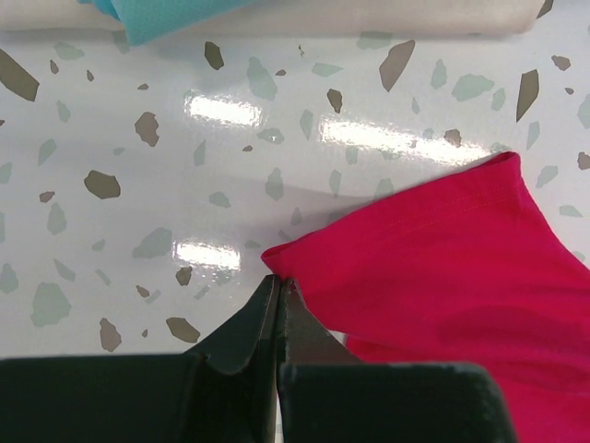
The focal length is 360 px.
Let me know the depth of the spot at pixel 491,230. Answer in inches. 7.6
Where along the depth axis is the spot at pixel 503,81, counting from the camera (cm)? 19.0
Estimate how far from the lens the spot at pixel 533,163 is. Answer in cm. 19.9
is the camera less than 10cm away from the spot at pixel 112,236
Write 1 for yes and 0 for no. 0
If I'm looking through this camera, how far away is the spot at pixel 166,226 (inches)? 7.7
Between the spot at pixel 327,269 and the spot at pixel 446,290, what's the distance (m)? 0.067
